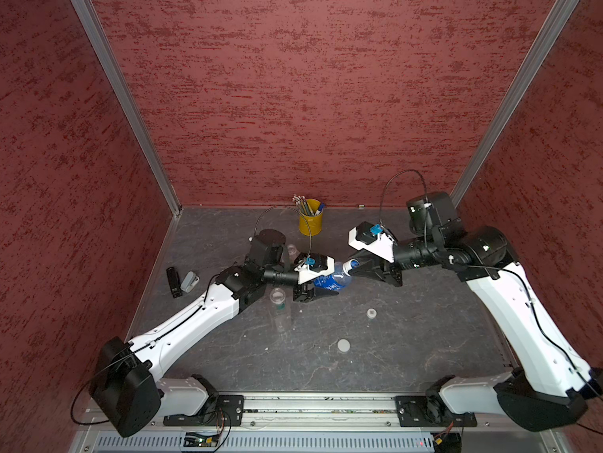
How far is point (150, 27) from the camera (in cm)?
75.9
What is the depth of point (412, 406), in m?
0.758
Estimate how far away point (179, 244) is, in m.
1.127
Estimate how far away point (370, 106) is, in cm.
91.5
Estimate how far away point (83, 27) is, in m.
0.733
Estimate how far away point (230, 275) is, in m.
0.567
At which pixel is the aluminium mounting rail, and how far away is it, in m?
(247, 411), 0.765 m
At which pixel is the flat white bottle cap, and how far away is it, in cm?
(344, 345), 86.7 cm
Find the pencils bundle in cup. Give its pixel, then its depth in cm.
(302, 203), 101.6 cm
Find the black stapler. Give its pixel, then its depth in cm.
(174, 279), 97.1 cm
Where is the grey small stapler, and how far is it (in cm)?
(191, 281), 97.1 cm
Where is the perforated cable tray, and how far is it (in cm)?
(299, 443), 71.6 cm
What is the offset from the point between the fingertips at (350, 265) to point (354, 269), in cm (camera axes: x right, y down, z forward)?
0.4, 0.4, -2.9
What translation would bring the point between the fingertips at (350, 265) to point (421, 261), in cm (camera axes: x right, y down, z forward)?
11.2, -1.9, -10.0
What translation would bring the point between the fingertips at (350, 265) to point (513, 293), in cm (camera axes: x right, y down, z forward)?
19.4, 1.5, -21.4
